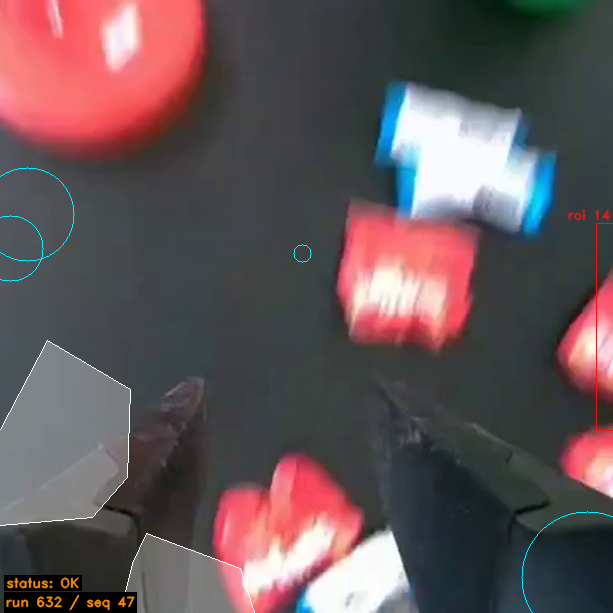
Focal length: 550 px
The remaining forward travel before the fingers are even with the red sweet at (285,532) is 15 cm.
